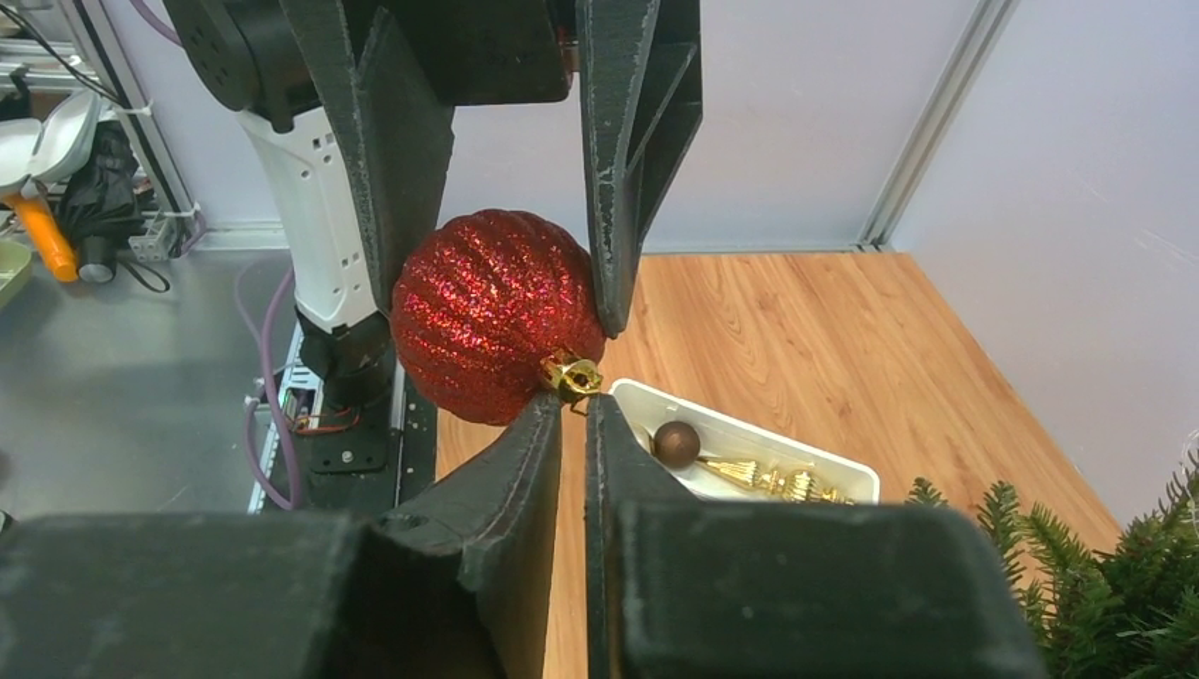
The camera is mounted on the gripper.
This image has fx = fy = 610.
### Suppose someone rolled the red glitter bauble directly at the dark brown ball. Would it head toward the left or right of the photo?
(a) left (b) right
b

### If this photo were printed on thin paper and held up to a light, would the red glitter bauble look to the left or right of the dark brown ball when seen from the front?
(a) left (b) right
a

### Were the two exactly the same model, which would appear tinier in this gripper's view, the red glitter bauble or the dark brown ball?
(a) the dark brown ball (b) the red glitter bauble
a

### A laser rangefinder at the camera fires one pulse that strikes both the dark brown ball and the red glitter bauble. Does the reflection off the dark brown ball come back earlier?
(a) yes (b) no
b

